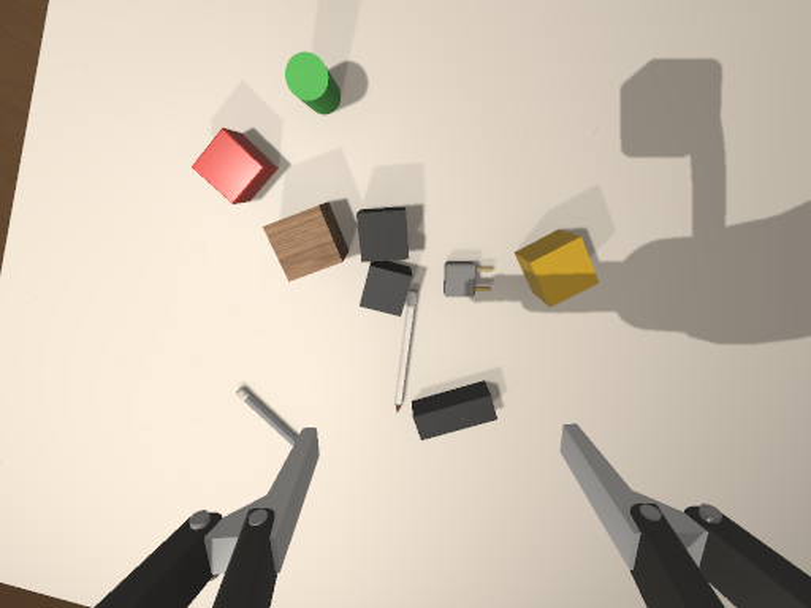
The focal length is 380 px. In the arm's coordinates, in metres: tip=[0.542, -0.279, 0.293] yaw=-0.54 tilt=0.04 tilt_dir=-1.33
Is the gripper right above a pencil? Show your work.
Pencil: at (406, 347)
Going straight down, the gripper lands at: (412, 279)
Gap right in the image ≈ -0.008 m
Gap up in the image ≈ -0.067 m
Image right, in the arm's axes = (cos(yaw), sin(yaw)) = (cos(-0.54), sin(-0.54)) = (0.858, -0.514)
Image up, in the arm's axes = (-sin(yaw), cos(yaw)) = (0.514, 0.858)
Move = gap right · image right + gap up · image up = -0.008 · (0.858, -0.514) + (-0.067) · (0.514, 0.858) = (-0.041, -0.053) m
Goal = tip + move = (0.542, -0.279) + (-0.041, -0.053) = (0.501, -0.332) m
Distance to move = √((-0.041)² + (-0.053)²) = 0.067 m
Lined up (within 0.02 m)? 0.067 ≥ 0.02, so no
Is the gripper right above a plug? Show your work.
Plug: at (463, 279)
Going straight down, the gripper lands at: (412, 279)
Gap right in the image ≈ 0.045 m
Gap up in the image ≈ 0.003 m
Image right, in the arm's axes = (cos(yaw), sin(yaw)) = (cos(-0.54), sin(-0.54)) = (0.858, -0.514)
Image up, in the arm's axes = (-sin(yaw), cos(yaw)) = (0.514, 0.858)
Move = gap right · image right + gap up · image up = 0.045 · (0.858, -0.514) + 0.003 · (0.514, 0.858) = (0.040, -0.021) m
Goal = tip + move = (0.542, -0.279) + (0.040, -0.021) = (0.582, -0.300) m
Distance to move = √(0.040² + (-0.021)²) = 0.045 m
Lined up (within 0.02 m)? 0.045 ≥ 0.02, so no
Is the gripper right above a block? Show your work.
Block: at (387, 287)
Going straight down, the gripper lands at: (412, 279)
Gap right in the image ≈ -0.023 m
Gap up in the image ≈ 0.004 m
Image right, in the arm's axes = (cos(yaw), sin(yaw)) = (cos(-0.54), sin(-0.54)) = (0.858, -0.514)
Image up, in the arm's axes = (-sin(yaw), cos(yaw)) = (0.514, 0.858)
Move = gap right · image right + gap up · image up = -0.023 · (0.858, -0.514) + 0.004 · (0.514, 0.858) = (-0.018, 0.015) m
Goal = tip + move = (0.542, -0.279) + (-0.018, 0.015) = (0.524, -0.264) m
Distance to move = √((-0.018)² + 0.015²) = 0.023 m
Lined up (within 0.02 m)? 0.023 ≥ 0.02, so no
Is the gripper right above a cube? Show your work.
Cube: at (308, 241)
Going straight down, the gripper lands at: (412, 279)
Gap right in the image ≈ -0.083 m
Gap up in the image ≈ 0.046 m
Image right, in the arm's axes = (cos(yaw), sin(yaw)) = (cos(-0.54), sin(-0.54)) = (0.858, -0.514)
Image up, in the arm's axes = (-sin(yaw), cos(yaw)) = (0.514, 0.858)
Move = gap right · image right + gap up · image up = -0.083 · (0.858, -0.514) + 0.046 · (0.514, 0.858) = (-0.048, 0.082) m
Goal = tip + move = (0.542, -0.279) + (-0.048, 0.082) = (0.494, -0.197) m
Distance to move = √((-0.048)² + 0.082²) = 0.095 m
Lined up (within 0.02 m)? 0.095 ≥ 0.02, so no
